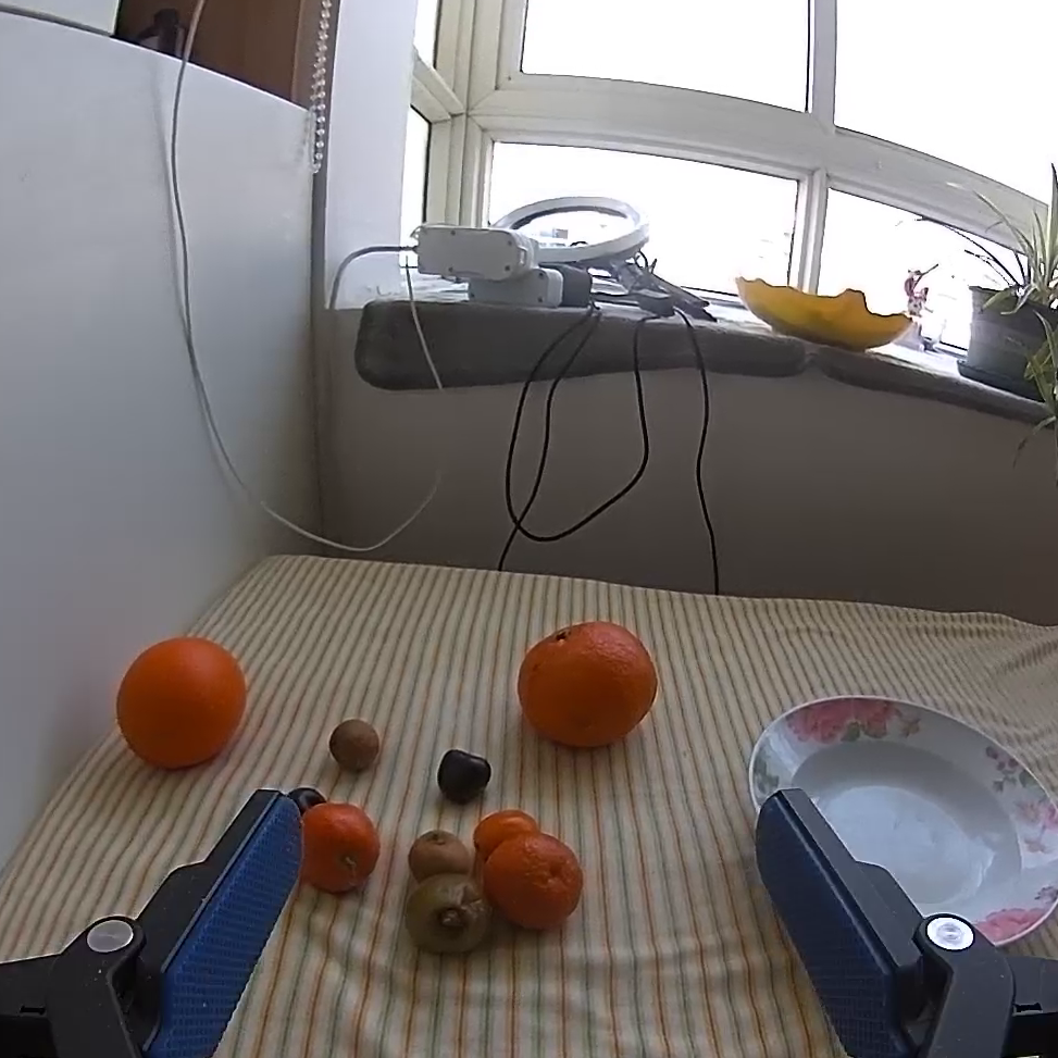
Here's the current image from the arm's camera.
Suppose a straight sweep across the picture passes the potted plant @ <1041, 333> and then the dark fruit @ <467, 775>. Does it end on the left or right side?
Left.

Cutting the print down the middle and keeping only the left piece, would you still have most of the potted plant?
No.

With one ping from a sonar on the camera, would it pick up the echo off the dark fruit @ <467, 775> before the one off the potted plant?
Yes.

